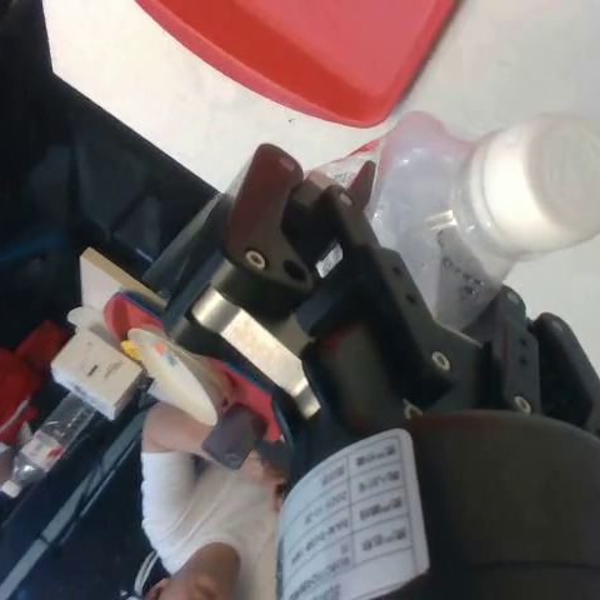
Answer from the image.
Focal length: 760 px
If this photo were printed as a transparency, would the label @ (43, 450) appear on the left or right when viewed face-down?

right

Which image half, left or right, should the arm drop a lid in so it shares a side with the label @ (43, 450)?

left

